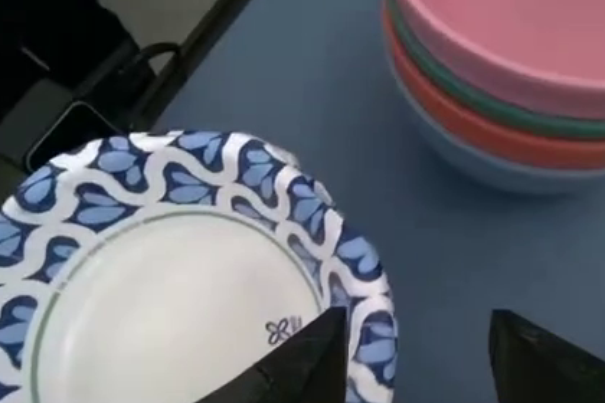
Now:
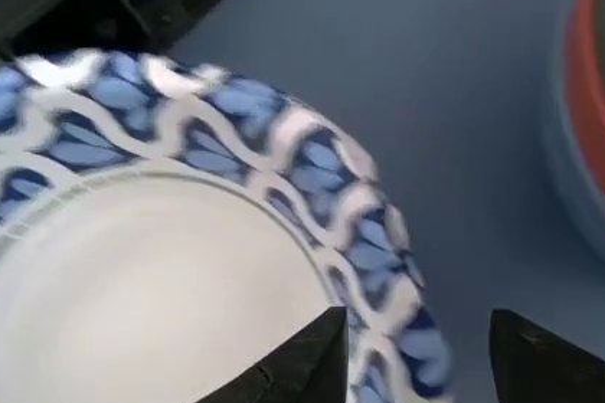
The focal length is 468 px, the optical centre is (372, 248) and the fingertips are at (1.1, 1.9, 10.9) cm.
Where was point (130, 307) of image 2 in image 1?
[156, 323]
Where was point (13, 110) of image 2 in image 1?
[51, 191]
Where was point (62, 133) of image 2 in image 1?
[83, 201]
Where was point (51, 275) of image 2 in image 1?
[92, 312]
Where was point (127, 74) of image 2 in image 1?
[118, 146]
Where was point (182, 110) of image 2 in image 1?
[160, 158]
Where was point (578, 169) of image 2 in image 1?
[445, 137]
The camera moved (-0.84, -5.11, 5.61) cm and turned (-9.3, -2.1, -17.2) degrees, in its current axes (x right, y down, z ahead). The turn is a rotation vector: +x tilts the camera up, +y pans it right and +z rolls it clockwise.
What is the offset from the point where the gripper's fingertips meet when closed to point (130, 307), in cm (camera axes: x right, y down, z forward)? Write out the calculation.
Same point in image 1: (156, 323)
Lens distortion: small
Corrected for the turn = (156, 323) rotated by (9.3, 2.1, 17.2) degrees = (176, 184)
Disparity in y = 184 − 307 = -123 px
Pixels from centre = 184 − 248 = -64 px
Depth = (focal length × move down − pixels from centre × move ahead) / disparity = (468 × (-5.11) − (-64) × 5.61) / (-123) = (-2391.48 − (-359.04)) / (-123) = -2032.44 / (-123) = 16.5 cm
Right of the camera = (x − centre x) × depth / focal length = (130 − 372) × 16.5 / 468 = -8.5 cm
Down from the camera = (y − centre y) × depth / focal length = (307 − 248) × 16.5 / 468 = 2.1 cm
Offset = (right, down, depth) − fingertips = (-8.5, 2.1, 16.5) − (1.1, 1.9, 10.9) = (-9.6, 0.2, 5.6) cm
Between the fingers? no
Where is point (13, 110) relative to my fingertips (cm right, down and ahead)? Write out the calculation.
Same point in image 1: (51, 191)
Lens distortion: small
Corrected for the turn = (51, 191) rotated by (9.3, 2.1, 17.2) degrees = (103, 21)
Disparity in x = 103 − 13 = 90 px
Pixels from centre = 103 − 372 = -269 px
Depth = (focal length × move right − pixels from centre × move ahead) / disparity = (468 × (-0.84) − (-269) × 5.61) / 90 = (-393.12 − (-1509.09)) / 90 = 1115.97 / 90 = 12.4 cm
Right of the camera = (x − centre x) × depth / focal length = (13 − 372) × 12.4 / 468 = -9.5 cm
Down from the camera = (y − centre y) × depth / focal length = (110 − 248) × 12.4 / 468 = -3.7 cm
Offset = (right, down, depth) − fingertips = (-9.5, -3.7, 12.4) − (1.1, 1.9, 10.9) = (-10.6, -5.6, 1.5) cm
Between the fingers? no
